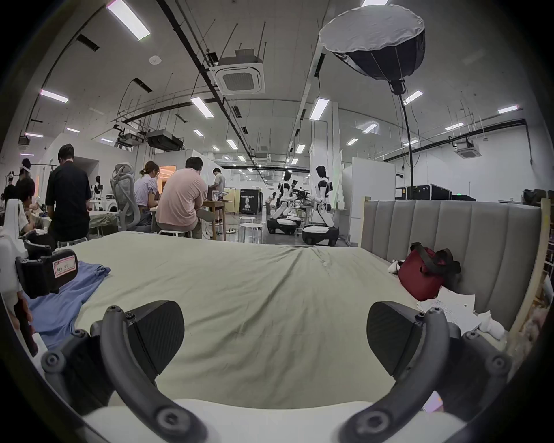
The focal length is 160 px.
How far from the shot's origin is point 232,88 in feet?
8.865

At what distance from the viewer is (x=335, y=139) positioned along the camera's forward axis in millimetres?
5532

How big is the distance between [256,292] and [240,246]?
559 millimetres

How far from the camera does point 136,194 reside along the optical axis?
4.686 feet

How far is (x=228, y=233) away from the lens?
351.0 centimetres

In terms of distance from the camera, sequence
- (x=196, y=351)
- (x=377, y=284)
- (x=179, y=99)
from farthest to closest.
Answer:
(x=179, y=99) > (x=377, y=284) > (x=196, y=351)

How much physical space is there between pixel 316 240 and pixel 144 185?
9.303 ft

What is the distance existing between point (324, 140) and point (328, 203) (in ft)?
12.454

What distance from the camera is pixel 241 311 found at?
380mm

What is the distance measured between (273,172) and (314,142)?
8.828 feet

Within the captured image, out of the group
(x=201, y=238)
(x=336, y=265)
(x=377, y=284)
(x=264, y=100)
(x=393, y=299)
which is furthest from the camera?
(x=264, y=100)

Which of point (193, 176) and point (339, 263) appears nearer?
point (339, 263)

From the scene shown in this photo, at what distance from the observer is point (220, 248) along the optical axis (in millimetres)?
930

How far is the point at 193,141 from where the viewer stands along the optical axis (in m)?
6.513

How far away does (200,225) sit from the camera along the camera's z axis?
1851 mm

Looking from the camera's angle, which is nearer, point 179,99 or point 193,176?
point 193,176

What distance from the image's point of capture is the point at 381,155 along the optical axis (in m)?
6.565

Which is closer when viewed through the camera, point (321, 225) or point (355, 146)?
point (321, 225)

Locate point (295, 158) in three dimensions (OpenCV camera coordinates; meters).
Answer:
(0.882, -3.068, 7.562)

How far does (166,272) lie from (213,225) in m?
1.541

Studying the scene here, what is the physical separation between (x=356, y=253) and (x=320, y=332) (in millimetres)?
753

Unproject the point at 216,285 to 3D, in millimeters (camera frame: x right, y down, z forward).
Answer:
(-201, 213, 497)

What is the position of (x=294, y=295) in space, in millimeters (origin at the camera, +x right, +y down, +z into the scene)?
(53, 232, 480)
